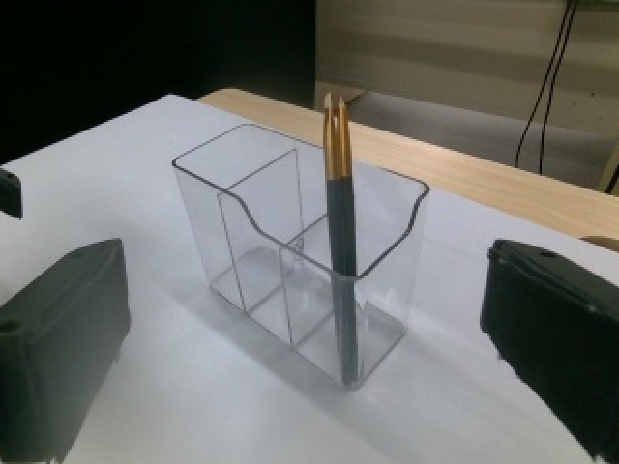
Input: Along the viewing direction, how far away is the organiser @ <298, 254> (cm)? Tell me briefly.
Output: Along the camera's viewing axis, the organiser @ <298, 254> is 18.7 centimeters out.
Input: Distance of point <103, 126> from the lens (cm)? Tell me briefly.
Output: The z-distance from the camera to point <103, 126> is 52.6 centimeters.
Input: What's nearer the camera in this picture, point <478, 26> or point <103, 314>? Tell me briefly.
Output: Of point <478, 26> and point <103, 314>, the shallower in depth is point <103, 314>.
Input: What distance separates point <474, 389> from the camera (cm)? Tell me briefly.
Output: Seen from the camera, point <474, 389> lies at a depth of 22.6 centimeters.
Input: What's the z-distance of point <122, 159> from the camera (cm)? Tell me briefly.
Output: In this image, the depth of point <122, 159> is roughly 44.8 centimeters.
